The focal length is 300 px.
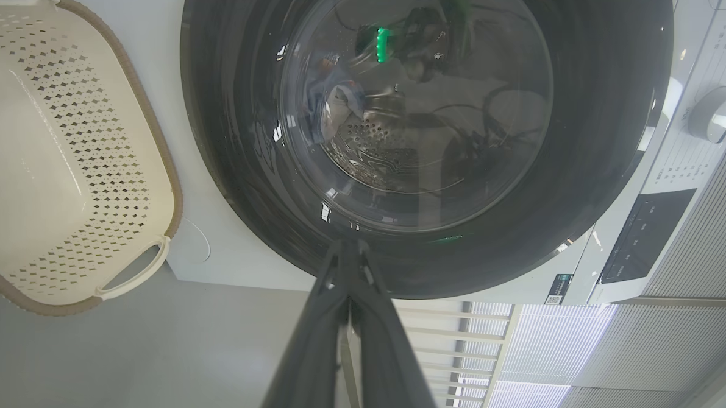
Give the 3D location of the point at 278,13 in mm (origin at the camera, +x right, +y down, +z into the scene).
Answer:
(-78, -177, 265)

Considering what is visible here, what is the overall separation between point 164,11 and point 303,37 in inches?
5.94

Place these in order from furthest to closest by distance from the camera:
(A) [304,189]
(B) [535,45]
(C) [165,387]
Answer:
(C) [165,387], (A) [304,189], (B) [535,45]

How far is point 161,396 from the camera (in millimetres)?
518

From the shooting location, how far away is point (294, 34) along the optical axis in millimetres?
295

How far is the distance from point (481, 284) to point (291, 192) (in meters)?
0.261

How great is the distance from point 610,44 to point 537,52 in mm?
57

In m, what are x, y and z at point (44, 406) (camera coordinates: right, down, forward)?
(-0.391, 0.250, 0.336)

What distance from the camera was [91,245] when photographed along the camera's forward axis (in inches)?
14.41

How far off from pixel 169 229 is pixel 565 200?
1.577 ft

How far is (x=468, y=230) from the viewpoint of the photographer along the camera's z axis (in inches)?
14.17

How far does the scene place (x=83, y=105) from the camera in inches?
13.73

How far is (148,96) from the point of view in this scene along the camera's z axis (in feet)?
1.153

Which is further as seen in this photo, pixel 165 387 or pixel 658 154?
pixel 165 387

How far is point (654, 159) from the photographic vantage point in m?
0.305

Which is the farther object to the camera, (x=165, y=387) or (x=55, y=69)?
(x=165, y=387)

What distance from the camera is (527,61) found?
282mm

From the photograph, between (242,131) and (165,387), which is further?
(165,387)

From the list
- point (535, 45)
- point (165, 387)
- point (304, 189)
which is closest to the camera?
point (535, 45)

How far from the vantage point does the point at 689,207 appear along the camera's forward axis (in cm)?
33.2

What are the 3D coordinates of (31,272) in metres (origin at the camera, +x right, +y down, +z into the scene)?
(-0.379, 0.079, 0.316)

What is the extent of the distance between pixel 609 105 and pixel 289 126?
1.022ft

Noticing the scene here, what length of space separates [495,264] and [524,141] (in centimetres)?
14.7
